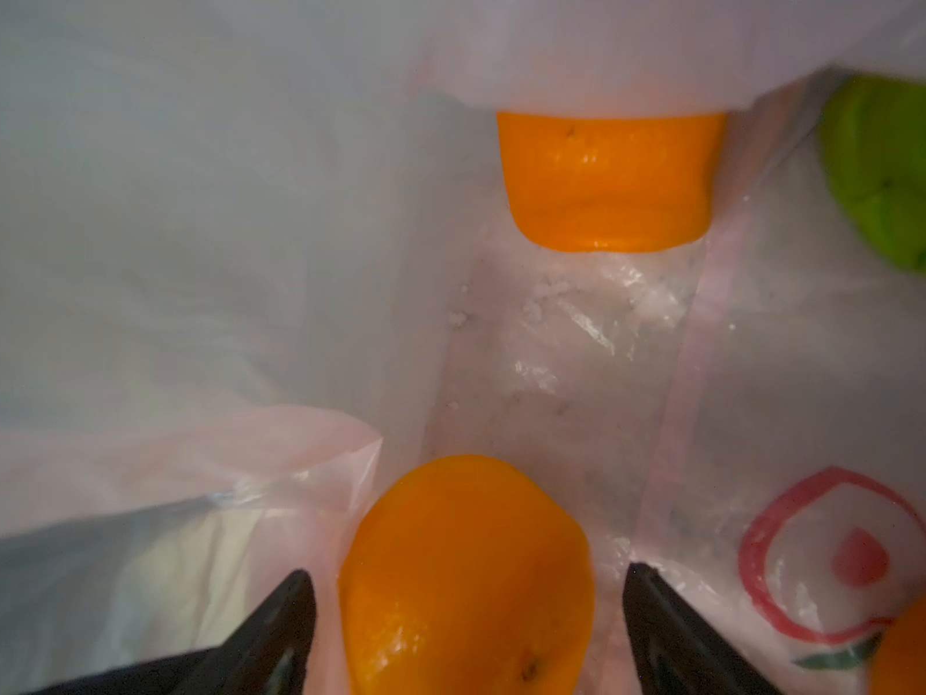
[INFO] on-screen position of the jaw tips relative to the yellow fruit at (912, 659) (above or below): above
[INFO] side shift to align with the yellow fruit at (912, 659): 0.117 meters right
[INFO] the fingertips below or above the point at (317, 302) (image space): below
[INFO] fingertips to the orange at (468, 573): 0.004 meters
